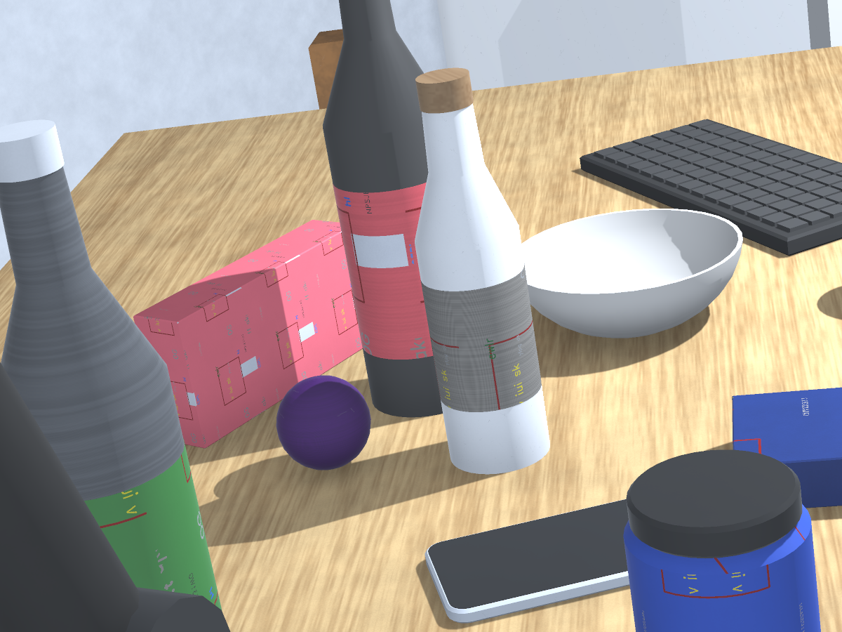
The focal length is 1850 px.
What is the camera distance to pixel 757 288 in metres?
1.274

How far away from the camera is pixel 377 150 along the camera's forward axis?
3.606 feet

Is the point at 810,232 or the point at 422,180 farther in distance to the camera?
the point at 810,232

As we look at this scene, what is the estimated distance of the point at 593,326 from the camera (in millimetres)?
1200

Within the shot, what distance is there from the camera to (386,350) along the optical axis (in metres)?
1.152

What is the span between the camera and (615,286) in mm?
1299

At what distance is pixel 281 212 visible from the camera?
1604 mm

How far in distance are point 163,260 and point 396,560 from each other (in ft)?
1.965

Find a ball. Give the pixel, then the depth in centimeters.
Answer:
(323,423), 108.0 centimeters

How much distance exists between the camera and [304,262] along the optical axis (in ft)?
4.019

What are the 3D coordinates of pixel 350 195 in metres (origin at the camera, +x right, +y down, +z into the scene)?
(-0.043, -0.073, 1.120)

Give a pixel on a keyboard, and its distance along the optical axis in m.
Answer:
[732, 182], 1.439 m

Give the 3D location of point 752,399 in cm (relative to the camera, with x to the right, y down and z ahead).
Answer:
(18.8, 4.7, 104.5)

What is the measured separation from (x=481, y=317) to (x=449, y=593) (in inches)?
6.81

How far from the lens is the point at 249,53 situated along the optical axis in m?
3.921

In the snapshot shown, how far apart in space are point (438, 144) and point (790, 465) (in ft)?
0.844

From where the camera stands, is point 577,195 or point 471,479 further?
point 577,195

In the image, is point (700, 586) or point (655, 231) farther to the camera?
point (655, 231)

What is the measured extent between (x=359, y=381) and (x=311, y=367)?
3.6 cm
